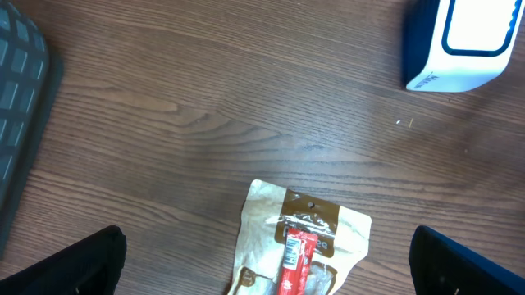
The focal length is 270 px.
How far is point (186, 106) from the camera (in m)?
0.332
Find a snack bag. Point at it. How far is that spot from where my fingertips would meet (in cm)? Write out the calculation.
Where the fingertips would meet: at (261, 242), depth: about 9.5 cm
Snack bag: at (285, 215), depth: about 31.3 cm
Forward = object depth - fingertip depth = 31.3 - 9.5 = 21.8 cm
Right of the fingertips: about 2.5 cm
Down from the fingertips: about 4.6 cm
Distance = sqrt(forward^2 + right^2 + down^2) = sqrt(21.8^2 + 2.5^2 + 4.6^2) = 22.4 cm
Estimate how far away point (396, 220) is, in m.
0.332
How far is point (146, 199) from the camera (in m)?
0.327
